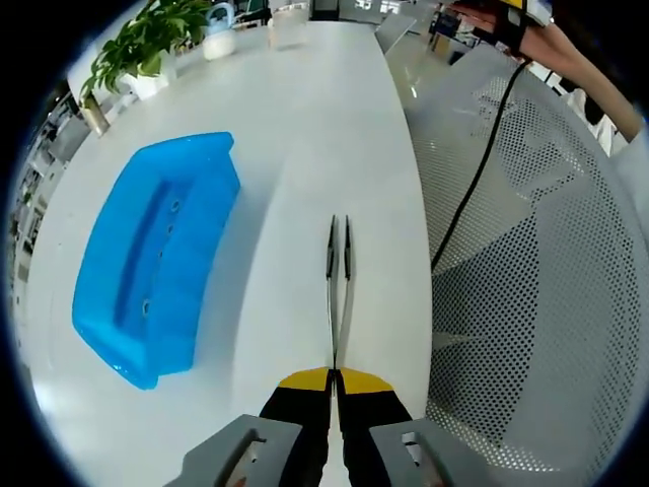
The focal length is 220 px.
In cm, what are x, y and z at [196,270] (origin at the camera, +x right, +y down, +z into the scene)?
(-9.3, 0.4, 11.9)

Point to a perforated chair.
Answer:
[537,255]

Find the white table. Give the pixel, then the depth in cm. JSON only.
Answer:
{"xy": [305, 122], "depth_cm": 20.0}

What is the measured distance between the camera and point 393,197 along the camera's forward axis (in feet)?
0.565

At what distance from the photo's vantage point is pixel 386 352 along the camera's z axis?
0.431 feet

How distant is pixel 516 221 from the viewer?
133mm

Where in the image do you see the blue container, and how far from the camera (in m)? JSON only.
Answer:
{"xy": [153, 268], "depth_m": 0.132}

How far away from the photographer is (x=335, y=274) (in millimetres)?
147

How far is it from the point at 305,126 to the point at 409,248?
0.554 ft

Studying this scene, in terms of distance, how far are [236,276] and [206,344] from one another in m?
0.055

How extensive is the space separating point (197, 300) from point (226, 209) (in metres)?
0.073

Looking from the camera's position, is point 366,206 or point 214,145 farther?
point 366,206

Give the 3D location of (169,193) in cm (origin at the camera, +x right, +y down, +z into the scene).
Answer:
(-16.8, -7.1, 15.9)

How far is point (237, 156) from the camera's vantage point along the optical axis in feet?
0.582

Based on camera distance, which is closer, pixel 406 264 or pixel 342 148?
pixel 406 264

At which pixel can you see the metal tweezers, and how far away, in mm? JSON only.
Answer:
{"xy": [348, 265], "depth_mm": 145}

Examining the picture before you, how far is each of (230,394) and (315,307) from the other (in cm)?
8.7

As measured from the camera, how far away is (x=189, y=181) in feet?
0.531

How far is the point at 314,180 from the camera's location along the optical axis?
0.564 ft

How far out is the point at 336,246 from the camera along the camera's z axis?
153 millimetres

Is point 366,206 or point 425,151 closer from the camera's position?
point 366,206
